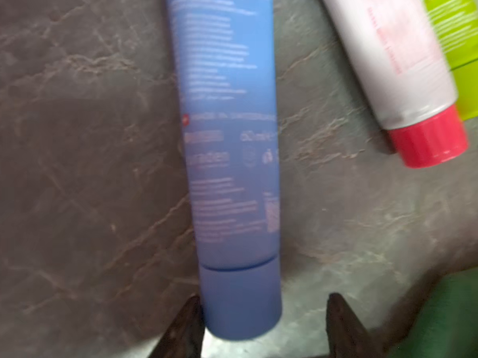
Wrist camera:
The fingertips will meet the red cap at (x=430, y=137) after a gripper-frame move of 7 cm to the right, 5 cm up and 4 cm forward.
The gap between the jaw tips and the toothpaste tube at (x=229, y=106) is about 7 cm.
